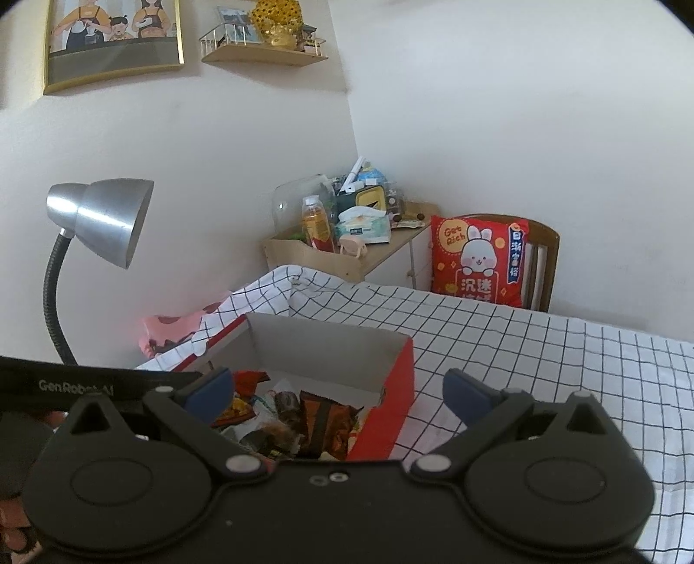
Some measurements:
The silver desk lamp seen at (99,221) appears at a camera distance of 33.2 cm.
In this photo, of the spot at pixel (358,205) and the dark orange wrapper seen at (322,418), the one closer to the camera is the dark orange wrapper seen at (322,418).
Checking the red cardboard box seen at (392,390) against the red rabbit cushion seen at (479,260), the one with less depth is the red cardboard box.
In this image, the depth of the spot at pixel (247,48) is roughly 66.1 cm.
From the silver desk lamp seen at (99,221) to the red cardboard box seen at (392,390) it is 42.5 cm.
The camera is separated from the spot at pixel (217,157) by 77.5 cm.
The camera depth at the spot at pixel (174,378) is 15.4 cm.
Seen from the camera, the spot at pixel (111,417) lies at a depth of 6.2 cm.
